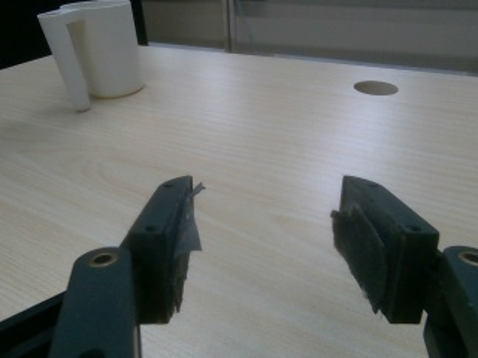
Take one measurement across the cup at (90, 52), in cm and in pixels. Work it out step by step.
True size ~ 9.3 cm
Opposite edges: (57, 64), (136, 36)
Size in pixels = sqrt((136 - 57)**2 + (64 - 36)**2) = 84 px
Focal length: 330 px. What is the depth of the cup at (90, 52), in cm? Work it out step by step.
Distance from the camera = focal length * true size / size in pixels = 330 * 9.3 / 84 = 36.5 cm
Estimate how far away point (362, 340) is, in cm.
14.2
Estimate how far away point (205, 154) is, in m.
0.276
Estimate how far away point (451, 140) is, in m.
0.278
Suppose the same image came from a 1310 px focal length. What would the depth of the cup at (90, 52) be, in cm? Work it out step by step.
Distance from the camera = focal length * true size / size in pixels = 1310 * 9.3 / 84 = 145.0 cm
